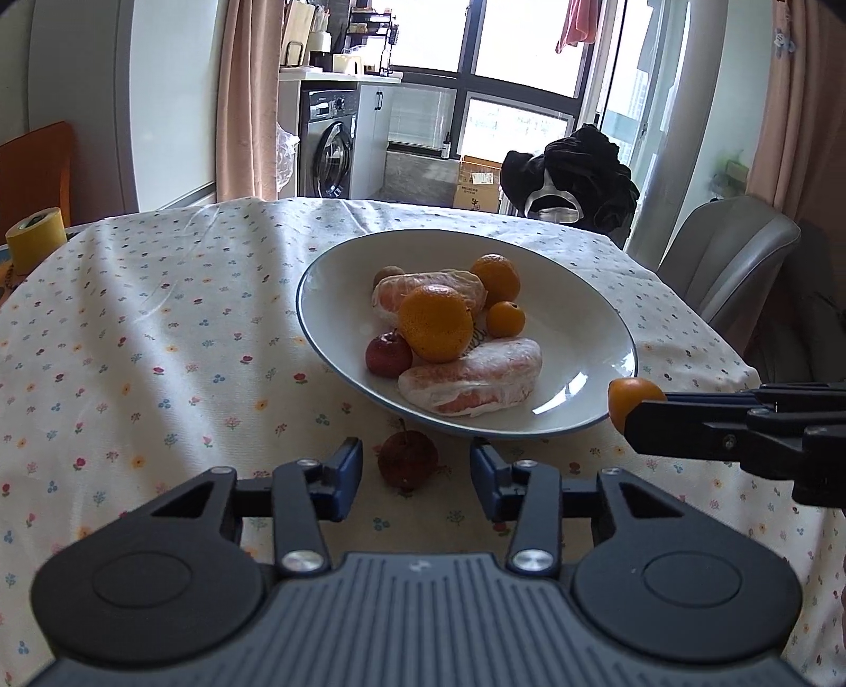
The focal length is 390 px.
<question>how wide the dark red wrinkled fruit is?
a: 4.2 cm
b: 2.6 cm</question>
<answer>b: 2.6 cm</answer>
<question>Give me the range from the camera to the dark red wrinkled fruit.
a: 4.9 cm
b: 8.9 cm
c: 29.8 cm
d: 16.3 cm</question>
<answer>d: 16.3 cm</answer>
